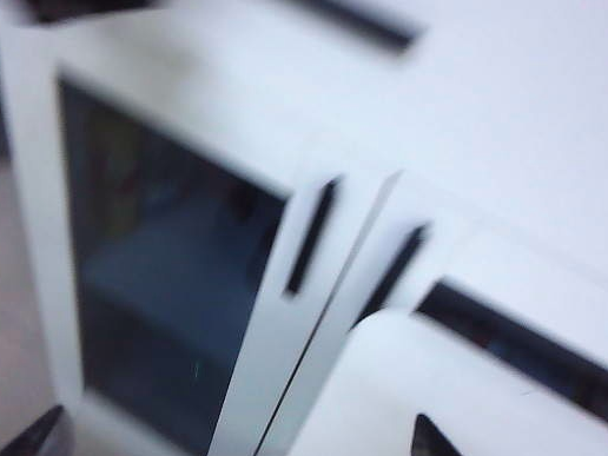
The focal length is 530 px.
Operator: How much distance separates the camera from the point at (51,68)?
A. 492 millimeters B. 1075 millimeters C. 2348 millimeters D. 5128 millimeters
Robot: A
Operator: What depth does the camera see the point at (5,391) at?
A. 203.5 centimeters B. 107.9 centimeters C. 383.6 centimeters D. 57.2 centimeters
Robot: B
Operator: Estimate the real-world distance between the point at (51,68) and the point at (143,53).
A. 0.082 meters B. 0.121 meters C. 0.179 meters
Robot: B
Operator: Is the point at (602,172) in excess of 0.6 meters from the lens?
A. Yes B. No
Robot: B
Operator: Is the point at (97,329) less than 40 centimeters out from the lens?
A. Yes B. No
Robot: B
